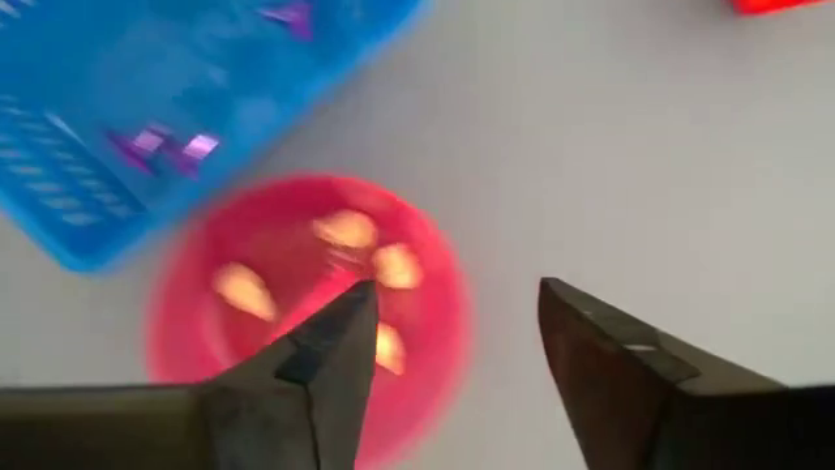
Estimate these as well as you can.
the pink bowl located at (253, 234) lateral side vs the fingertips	Left.
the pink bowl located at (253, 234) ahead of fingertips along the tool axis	78 millimeters.
